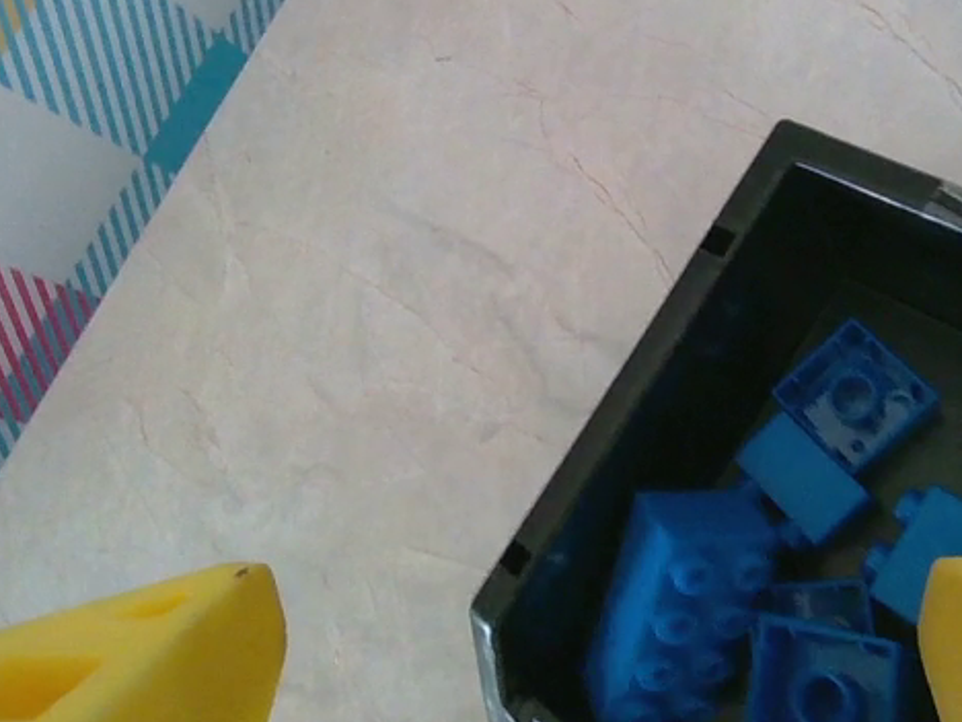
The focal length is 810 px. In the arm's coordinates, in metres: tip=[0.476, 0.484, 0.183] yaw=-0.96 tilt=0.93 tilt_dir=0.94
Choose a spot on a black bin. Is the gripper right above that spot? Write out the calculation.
Black bin: at (627, 400)
Where the gripper would land: (793, 621)
Error right in the picture ≈ -0.029 m
Error up in the picture ≈ 0.049 m
Picture right, in the arm's axes = (cos(yaw), sin(yaw)) = (cos(-0.96), sin(-0.96)) = (0.574, -0.819)
Picture up, in the arm's axes = (-sin(yaw), cos(yaw)) = (0.819, 0.574)
Move = error right * picture right + error up * picture up = -0.029 * (0.574, -0.819) + 0.049 * (0.819, 0.574) = (0.023, 0.052) m
Goal = tip + move = (0.476, 0.484) + (0.023, 0.052) = (0.499, 0.536) m
Length of the move = sqrt(0.023^2 + 0.052^2) = 0.057 m
Lined up (within 0.02 m)? 0.057 >= 0.02, so no
